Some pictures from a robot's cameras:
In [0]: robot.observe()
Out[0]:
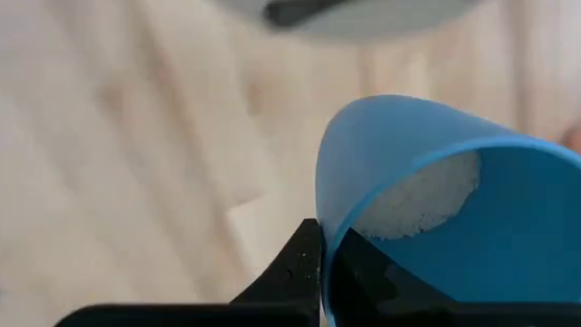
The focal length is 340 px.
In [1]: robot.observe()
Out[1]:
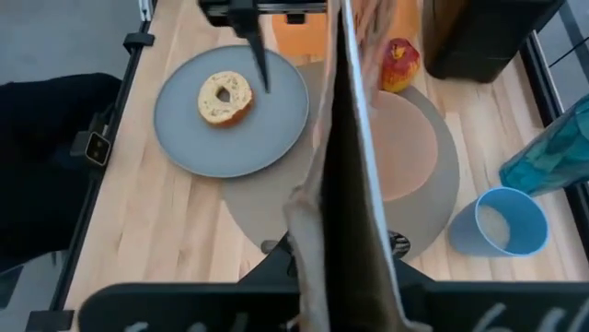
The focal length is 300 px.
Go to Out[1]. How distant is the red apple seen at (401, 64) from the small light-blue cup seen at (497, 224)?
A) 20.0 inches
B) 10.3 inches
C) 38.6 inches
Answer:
B
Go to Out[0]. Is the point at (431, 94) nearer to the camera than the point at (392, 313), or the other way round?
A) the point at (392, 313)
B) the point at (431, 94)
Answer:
A
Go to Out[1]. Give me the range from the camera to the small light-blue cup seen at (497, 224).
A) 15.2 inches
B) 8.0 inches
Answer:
A
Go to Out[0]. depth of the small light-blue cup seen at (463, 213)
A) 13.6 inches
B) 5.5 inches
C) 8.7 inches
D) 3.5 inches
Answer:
B
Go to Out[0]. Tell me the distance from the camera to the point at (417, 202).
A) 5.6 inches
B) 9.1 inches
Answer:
A
